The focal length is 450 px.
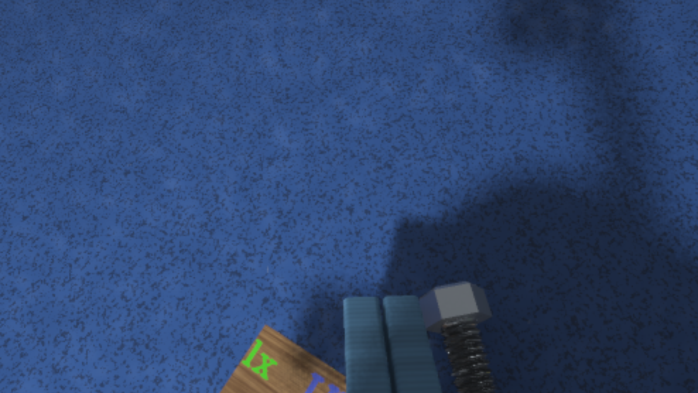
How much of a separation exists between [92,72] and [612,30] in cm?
25.5

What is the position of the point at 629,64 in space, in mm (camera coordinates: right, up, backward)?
(119, 56, -193)

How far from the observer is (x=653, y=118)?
17.8cm

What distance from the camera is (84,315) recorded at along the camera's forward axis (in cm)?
16.8

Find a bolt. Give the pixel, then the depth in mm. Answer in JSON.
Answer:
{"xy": [465, 352], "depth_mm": 133}

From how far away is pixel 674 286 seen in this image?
0.484ft

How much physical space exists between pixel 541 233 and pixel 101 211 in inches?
6.92

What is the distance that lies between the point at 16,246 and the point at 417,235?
16.5cm

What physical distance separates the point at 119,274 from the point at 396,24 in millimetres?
168

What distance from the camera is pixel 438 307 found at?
13.5 centimetres

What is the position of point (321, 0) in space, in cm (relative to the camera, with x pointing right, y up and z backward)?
(-1.5, 10.5, -23.9)

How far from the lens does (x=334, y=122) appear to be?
19.8 centimetres

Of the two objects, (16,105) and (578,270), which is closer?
(578,270)

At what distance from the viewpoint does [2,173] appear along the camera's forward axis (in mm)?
208

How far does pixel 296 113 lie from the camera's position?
203mm

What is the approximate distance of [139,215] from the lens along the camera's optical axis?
0.187 metres
